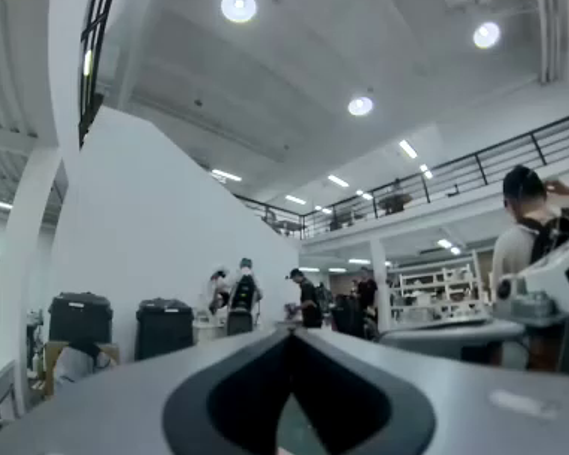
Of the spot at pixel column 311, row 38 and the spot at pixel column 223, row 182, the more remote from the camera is the spot at pixel column 223, row 182.
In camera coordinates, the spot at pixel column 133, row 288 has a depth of 7.9 ft.
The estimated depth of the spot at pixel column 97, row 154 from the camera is 7.8 ft.
